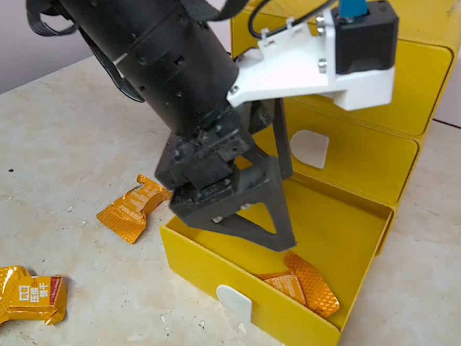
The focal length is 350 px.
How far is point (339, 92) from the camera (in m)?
0.207
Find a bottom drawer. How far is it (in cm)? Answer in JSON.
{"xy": [339, 223], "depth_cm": 43.1}
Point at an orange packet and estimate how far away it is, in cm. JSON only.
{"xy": [27, 298], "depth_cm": 34.4}
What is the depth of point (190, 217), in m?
0.223
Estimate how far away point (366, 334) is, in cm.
33.7
